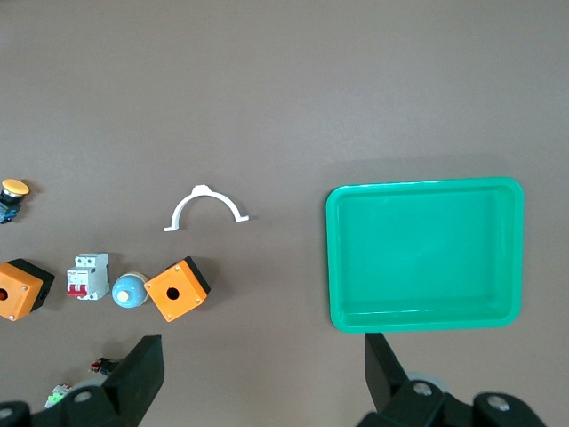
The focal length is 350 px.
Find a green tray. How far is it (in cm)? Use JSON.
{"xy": [425, 253], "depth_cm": 61.5}
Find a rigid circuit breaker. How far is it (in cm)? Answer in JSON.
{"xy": [87, 277], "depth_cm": 57.5}
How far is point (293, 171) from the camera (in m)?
0.60
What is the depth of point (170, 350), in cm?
65.6
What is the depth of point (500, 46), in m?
0.57
